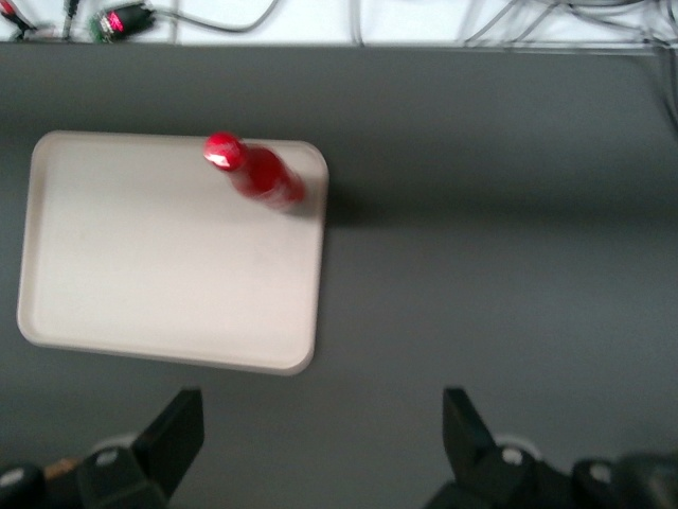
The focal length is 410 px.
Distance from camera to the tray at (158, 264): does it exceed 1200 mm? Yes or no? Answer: No.
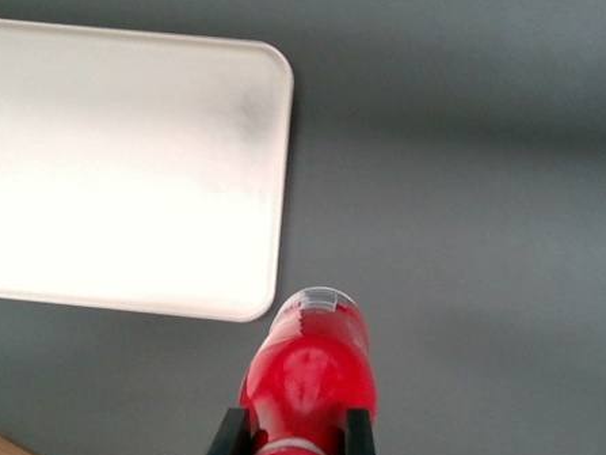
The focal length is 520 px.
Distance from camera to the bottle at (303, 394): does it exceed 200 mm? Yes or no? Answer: No.
